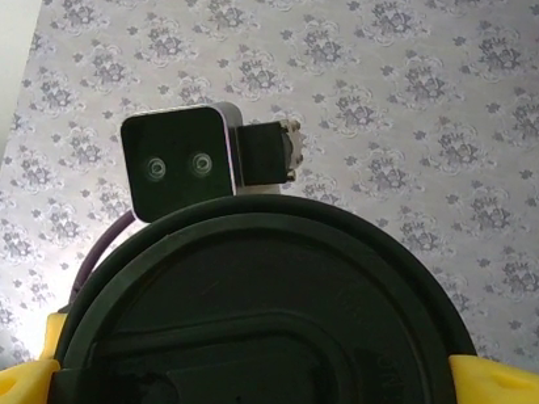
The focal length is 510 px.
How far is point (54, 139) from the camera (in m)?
0.718
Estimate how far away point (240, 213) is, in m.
0.104
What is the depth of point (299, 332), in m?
0.087
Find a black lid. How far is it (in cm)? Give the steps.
Position in the image: (253, 352)
Edges: (58, 350), (473, 351)
Size in the image = sqrt((473 - 58)**2 + (351 - 350)**2) = 415 px
Real size ~ 7.6 cm
Depth = focal length * real size / size in the image = 510 * 7.6 / 415 = 9.3 cm
